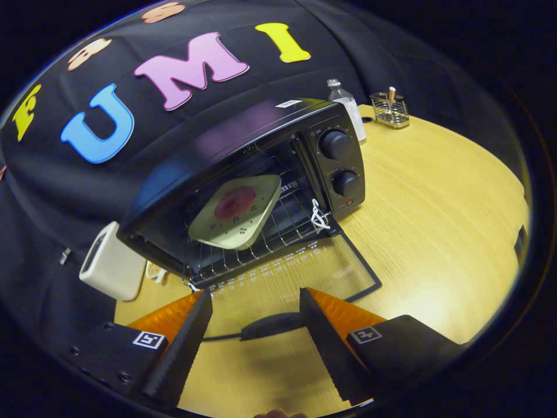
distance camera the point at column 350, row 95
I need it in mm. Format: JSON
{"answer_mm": 338}

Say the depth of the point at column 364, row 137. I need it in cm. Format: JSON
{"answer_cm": 41.2}

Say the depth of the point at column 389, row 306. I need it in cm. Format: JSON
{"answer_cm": 17.3}

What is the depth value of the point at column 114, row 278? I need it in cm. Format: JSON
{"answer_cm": 30.5}

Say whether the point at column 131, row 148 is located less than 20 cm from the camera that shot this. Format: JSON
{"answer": false}

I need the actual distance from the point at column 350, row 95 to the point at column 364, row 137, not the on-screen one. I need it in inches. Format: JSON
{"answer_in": 5.0}

